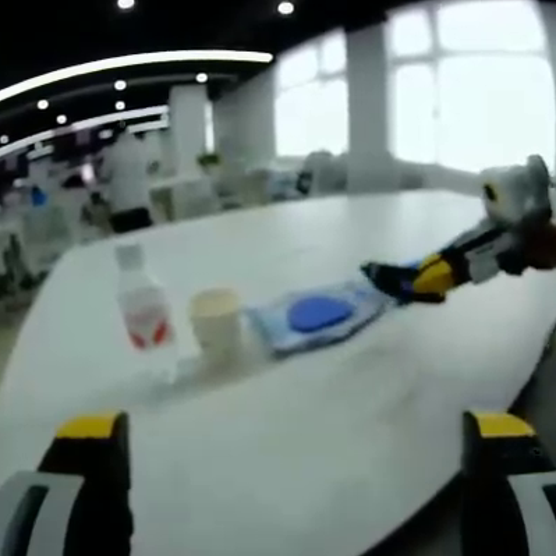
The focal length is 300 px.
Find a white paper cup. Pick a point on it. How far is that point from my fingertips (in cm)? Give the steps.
Where the fingertips would meet: at (284, 406), depth: about 12.4 cm
White paper cup: at (213, 307), depth: about 35.0 cm
Forward = object depth - fingertip depth = 35.0 - 12.4 = 22.6 cm
Right of the fingertips: about -9.0 cm
Down from the fingertips: about -3.2 cm
Straight-line distance = sqrt(forward^2 + right^2 + down^2) = sqrt(22.6^2 + (-9.0)^2 + (-3.2)^2) = 24.5 cm
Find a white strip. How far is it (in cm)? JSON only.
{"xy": [211, 55], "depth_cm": 345.0}
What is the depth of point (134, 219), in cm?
249.1
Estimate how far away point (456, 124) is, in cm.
204.9
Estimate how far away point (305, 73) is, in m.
3.52
